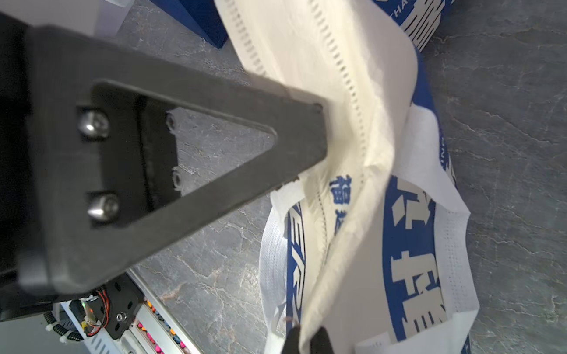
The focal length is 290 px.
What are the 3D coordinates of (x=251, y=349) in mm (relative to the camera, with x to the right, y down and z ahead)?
(-37, 194, 355)

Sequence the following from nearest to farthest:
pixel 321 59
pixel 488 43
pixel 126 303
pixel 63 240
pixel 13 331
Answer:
pixel 63 240
pixel 321 59
pixel 488 43
pixel 126 303
pixel 13 331

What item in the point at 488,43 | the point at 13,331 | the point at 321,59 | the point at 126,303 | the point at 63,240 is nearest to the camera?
the point at 63,240

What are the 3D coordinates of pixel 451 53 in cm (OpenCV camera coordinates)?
(18.7, -12.7, 31.5)

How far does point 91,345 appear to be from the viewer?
0.462 m

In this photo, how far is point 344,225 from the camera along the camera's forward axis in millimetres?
89

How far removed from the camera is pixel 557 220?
0.252 meters

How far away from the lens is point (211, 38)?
1.424 feet

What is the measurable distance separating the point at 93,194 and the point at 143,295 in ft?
1.375

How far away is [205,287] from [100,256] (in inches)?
13.63

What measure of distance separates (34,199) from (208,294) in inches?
13.66

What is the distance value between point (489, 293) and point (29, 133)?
0.338 m

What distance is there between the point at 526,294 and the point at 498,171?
10.8 centimetres

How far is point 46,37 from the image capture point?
0.250 feet

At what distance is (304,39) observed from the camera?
9.9cm

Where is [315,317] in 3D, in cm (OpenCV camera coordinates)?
(0.9, 3.6, 8.1)

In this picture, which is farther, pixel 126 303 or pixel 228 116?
pixel 126 303

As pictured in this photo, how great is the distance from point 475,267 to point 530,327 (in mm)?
62

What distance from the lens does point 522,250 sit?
0.259 metres

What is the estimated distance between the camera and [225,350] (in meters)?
0.369

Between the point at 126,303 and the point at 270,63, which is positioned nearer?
the point at 270,63

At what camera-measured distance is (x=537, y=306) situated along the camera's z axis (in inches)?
9.77

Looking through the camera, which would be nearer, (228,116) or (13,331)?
(228,116)
